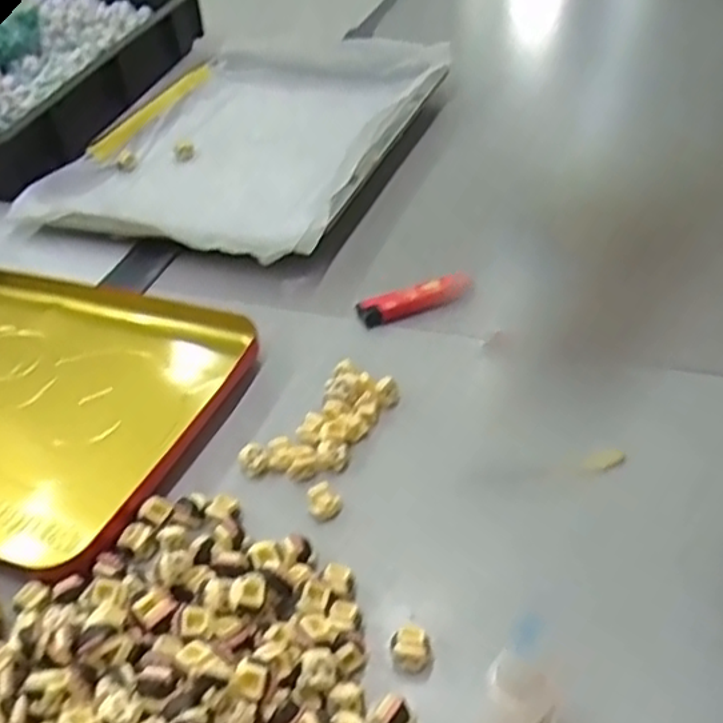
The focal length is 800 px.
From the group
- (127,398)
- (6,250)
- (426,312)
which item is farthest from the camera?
(6,250)

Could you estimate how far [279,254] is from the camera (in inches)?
21.28

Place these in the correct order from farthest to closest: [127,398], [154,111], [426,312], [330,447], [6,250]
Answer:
[154,111], [6,250], [426,312], [127,398], [330,447]

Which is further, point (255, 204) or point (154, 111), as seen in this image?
point (154, 111)

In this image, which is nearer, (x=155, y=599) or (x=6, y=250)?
(x=155, y=599)

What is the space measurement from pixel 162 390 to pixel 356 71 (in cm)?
49.5

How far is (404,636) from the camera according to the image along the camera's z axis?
32.9 centimetres

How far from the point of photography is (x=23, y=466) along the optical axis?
1.443 feet

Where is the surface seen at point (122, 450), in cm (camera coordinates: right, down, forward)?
(-13.3, 4.9, 44.4)

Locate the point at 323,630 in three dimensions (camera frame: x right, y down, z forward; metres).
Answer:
(-0.015, 0.109, 0.323)

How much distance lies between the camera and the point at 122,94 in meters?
0.793

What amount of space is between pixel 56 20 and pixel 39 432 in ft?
1.887

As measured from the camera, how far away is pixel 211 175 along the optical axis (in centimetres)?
68.7

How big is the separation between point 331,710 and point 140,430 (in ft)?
0.673

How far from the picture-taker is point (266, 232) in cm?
57.1

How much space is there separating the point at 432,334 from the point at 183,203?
0.860 feet

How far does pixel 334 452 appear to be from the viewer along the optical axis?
16.36 inches

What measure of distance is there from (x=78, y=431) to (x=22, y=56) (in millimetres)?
475

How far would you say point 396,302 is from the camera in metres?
0.517

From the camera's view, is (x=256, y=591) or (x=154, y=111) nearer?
(x=256, y=591)

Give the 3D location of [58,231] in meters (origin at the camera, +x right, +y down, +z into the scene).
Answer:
(-0.234, -0.100, 0.621)

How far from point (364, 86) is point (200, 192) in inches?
9.12

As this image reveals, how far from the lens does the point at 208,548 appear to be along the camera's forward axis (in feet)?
1.219
